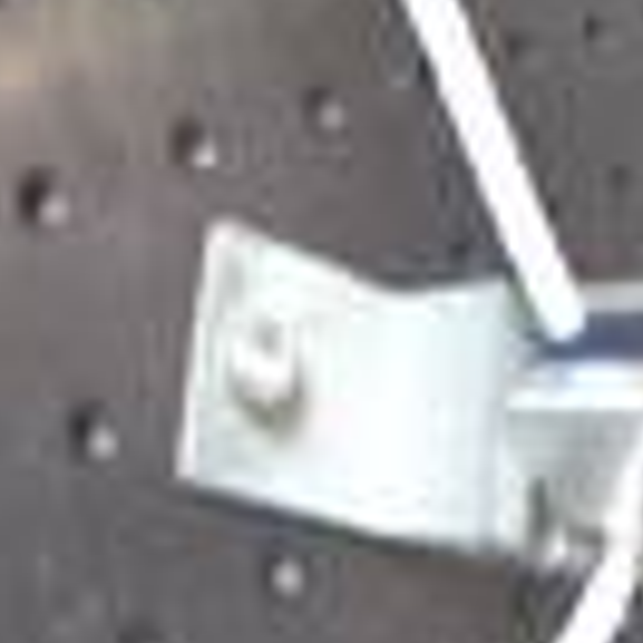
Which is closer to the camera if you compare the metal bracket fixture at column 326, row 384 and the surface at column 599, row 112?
That would be the metal bracket fixture at column 326, row 384.
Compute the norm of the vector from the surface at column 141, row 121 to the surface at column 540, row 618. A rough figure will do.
Best guess: 10 centimetres.
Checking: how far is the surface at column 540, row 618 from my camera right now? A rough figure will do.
The depth is 19 centimetres.
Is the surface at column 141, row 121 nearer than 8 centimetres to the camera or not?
No.
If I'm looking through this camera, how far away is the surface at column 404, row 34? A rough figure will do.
It's roughly 17 centimetres from the lens.
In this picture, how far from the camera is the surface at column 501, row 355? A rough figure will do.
About 14 centimetres.
